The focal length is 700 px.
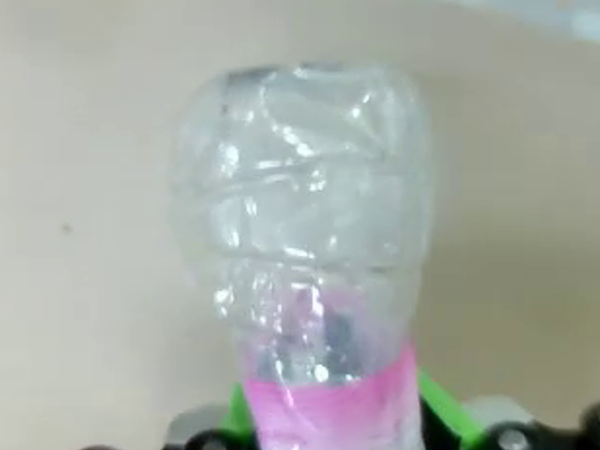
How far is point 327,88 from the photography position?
4.51 inches

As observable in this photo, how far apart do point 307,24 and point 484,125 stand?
62 millimetres

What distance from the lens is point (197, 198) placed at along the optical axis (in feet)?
0.384

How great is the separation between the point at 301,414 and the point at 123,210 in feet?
0.444

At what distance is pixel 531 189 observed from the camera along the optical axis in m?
0.210

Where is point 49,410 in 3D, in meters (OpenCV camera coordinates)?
(-0.089, 0.067, 0.239)

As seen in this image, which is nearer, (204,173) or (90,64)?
(204,173)

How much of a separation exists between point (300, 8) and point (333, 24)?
0.011 meters

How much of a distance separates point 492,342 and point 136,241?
0.118 metres

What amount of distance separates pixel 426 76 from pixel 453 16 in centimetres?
2.1

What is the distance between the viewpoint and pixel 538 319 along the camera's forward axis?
8.49 inches

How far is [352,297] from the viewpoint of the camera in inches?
4.35

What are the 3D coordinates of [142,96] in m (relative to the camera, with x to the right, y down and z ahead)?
(-0.050, -0.041, 0.220)

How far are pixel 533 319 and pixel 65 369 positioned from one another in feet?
0.516

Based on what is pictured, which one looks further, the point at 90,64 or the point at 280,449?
the point at 90,64

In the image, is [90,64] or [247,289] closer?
[247,289]

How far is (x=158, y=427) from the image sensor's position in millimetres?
235

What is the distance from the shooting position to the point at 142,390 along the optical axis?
0.233 meters

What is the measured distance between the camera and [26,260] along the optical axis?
0.232 metres

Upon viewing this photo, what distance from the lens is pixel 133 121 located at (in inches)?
8.71

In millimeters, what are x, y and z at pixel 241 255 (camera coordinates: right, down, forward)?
(-9, 5, 114)
